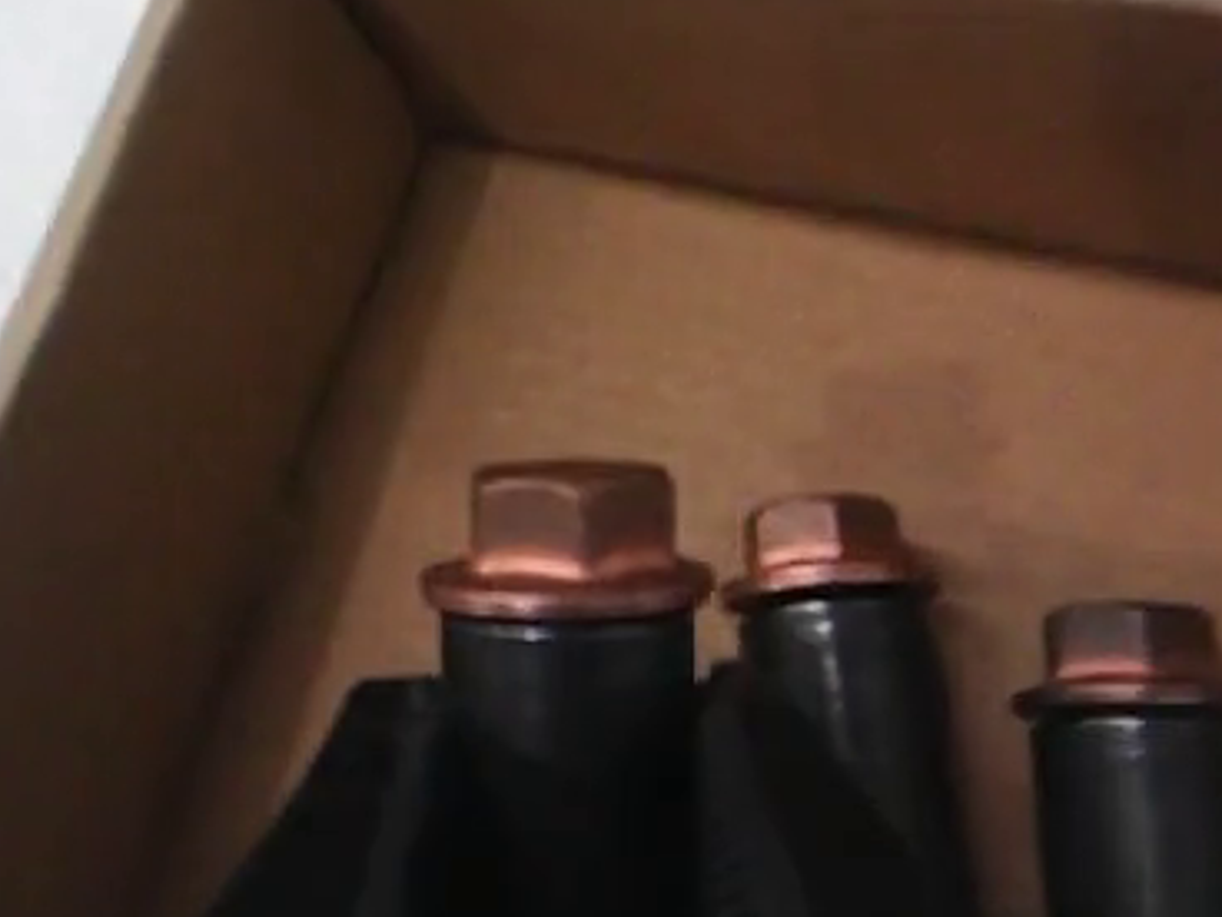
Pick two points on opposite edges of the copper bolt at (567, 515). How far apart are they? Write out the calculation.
Physical size: about 1.1 cm
Opposite edges: (567, 460), (567, 616)
Apparent size = 616 - 460 = 156 px
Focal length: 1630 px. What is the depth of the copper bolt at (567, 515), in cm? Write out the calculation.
Distance = focal length * physical size / apparent size = 1630 * 1.1 / 156 = 11.5 cm
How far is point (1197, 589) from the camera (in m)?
0.167
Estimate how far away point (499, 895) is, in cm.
10.6
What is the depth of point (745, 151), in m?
0.182
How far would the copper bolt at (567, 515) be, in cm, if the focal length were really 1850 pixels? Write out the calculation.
Distance = focal length * physical size / apparent size = 1850 * 1.1 / 156 = 13.0 cm
